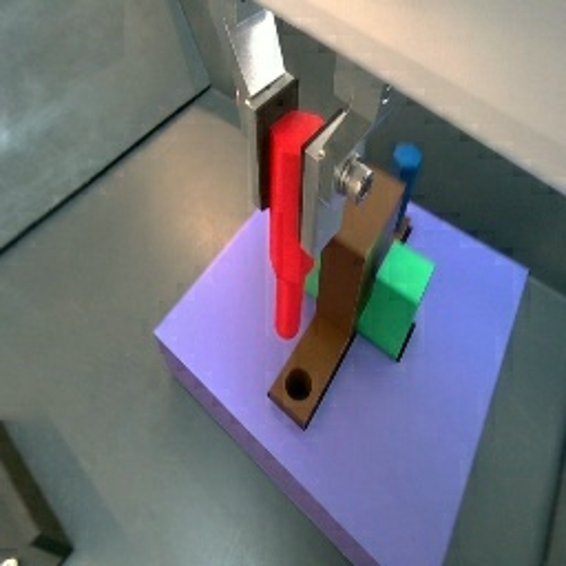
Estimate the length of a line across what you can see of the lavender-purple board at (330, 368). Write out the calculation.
True size ≈ 24.6 cm
Edges: (165, 320), (486, 414)
Size in pixels = √((486 - 165)² + (414 - 320)²) = 334 px
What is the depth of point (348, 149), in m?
0.11
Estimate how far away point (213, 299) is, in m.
0.29
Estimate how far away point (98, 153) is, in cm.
44.8
